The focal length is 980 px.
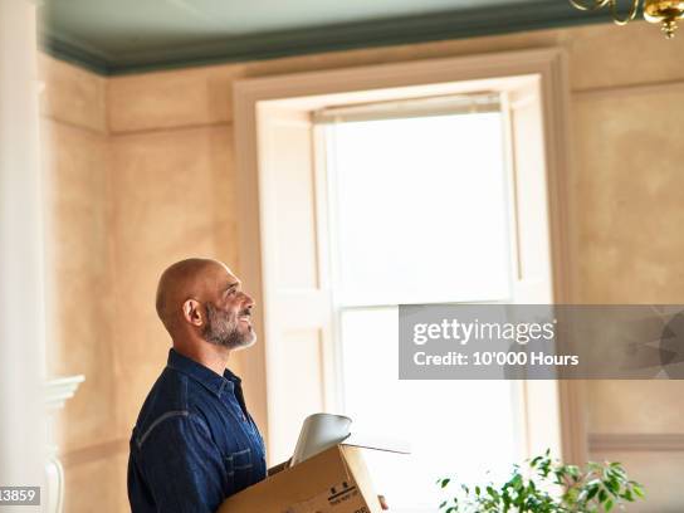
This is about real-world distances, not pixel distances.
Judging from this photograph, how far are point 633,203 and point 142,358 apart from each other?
2.60m

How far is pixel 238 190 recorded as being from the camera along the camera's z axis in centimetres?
495

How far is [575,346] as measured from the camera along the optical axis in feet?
15.2

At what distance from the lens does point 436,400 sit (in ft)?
16.4

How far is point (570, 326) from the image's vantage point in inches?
182

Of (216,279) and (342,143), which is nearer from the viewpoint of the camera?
(216,279)

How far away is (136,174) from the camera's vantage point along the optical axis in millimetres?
5197

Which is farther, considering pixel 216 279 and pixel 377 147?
pixel 377 147

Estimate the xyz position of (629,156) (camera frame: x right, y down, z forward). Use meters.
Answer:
(1.35, -0.47, 4.62)

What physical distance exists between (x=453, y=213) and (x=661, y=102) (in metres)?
1.13

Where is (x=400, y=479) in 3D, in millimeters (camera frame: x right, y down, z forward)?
(296, 1131, 4950)

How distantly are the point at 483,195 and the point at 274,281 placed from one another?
1.15 meters

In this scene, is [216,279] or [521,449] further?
[521,449]

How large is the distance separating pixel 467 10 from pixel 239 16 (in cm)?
109

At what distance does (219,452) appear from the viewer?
227 centimetres

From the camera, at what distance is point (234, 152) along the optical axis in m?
5.01

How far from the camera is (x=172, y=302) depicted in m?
2.44

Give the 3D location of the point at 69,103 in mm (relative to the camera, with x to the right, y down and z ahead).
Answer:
(-1365, -766, 4877)

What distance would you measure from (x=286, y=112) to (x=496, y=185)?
1.14 meters

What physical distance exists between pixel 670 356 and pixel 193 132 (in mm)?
2628

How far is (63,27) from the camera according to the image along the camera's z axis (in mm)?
4651
